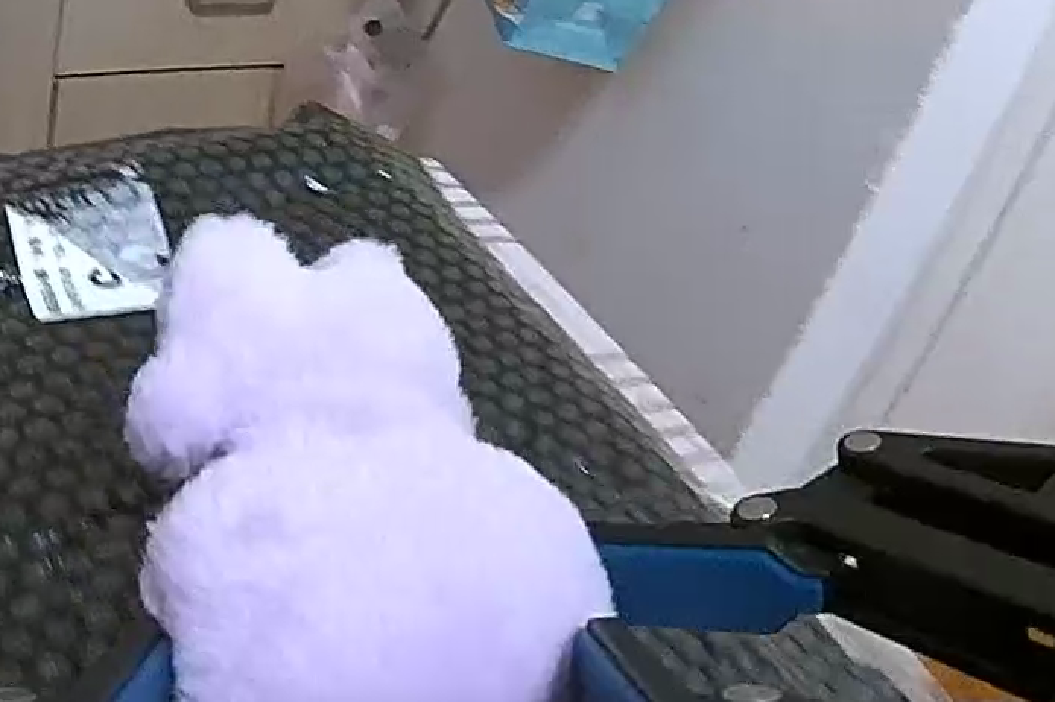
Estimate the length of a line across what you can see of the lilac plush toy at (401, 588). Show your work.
Physical span ≈ 6.6 cm
Edges: (141, 582), (610, 593)
Span in the image = √((610 − 141)² + (593 − 582)²) = 469 px
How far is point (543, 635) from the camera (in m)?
0.148
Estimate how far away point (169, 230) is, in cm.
28.9
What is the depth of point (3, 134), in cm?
105.7
